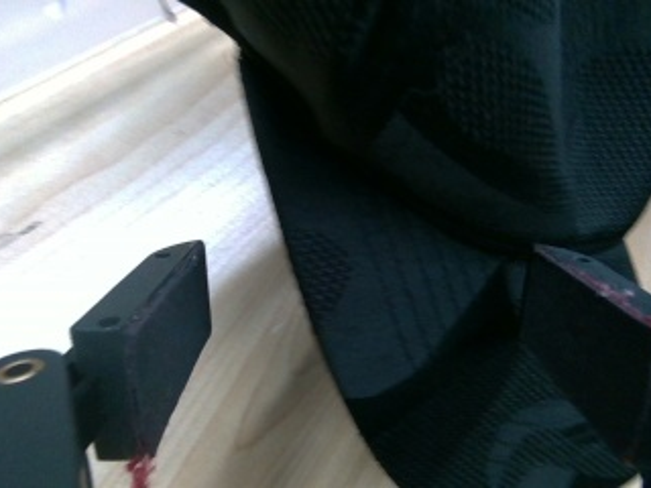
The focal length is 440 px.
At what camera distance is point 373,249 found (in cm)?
11.0

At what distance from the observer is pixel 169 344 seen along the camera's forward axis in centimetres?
7.7

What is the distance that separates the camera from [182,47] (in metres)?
0.233

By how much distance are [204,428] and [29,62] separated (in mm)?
168

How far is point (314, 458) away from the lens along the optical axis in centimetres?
14.9

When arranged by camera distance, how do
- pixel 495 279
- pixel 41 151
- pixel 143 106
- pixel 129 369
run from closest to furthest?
1. pixel 129 369
2. pixel 495 279
3. pixel 41 151
4. pixel 143 106

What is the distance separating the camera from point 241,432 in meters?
0.147

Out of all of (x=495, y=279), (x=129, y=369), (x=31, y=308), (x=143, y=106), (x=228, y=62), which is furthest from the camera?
(x=228, y=62)

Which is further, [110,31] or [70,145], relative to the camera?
[110,31]

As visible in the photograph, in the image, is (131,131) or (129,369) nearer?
(129,369)

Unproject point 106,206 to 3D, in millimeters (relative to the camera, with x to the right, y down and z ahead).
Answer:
(-87, -15, 175)

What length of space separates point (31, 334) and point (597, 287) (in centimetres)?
16.0

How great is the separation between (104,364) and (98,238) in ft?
0.390

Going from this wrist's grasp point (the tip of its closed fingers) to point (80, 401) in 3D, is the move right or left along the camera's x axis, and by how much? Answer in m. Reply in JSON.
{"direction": "left", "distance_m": 0.043}

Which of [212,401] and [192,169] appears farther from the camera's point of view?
[192,169]

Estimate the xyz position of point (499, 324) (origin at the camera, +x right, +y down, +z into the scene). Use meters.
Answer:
(0.046, 0.021, 0.118)

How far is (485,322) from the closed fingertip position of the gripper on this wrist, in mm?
36

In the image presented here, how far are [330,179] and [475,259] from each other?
0.043 metres

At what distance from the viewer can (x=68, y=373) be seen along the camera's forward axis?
61 mm

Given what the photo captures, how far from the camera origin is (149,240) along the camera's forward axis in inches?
6.79

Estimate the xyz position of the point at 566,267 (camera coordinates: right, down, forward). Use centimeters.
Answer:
(4.5, 0.4, 8.1)

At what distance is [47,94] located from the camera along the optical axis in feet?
0.635

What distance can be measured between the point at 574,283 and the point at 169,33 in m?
0.237

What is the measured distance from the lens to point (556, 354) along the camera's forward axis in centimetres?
8.4

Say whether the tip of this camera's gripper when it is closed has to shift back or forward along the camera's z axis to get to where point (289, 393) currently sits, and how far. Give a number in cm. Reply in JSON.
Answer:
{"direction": "forward", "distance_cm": 4.5}

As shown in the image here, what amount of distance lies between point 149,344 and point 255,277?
109 millimetres

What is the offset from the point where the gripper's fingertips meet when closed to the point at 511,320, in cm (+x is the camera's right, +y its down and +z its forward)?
(4.1, 1.3, 0.5)
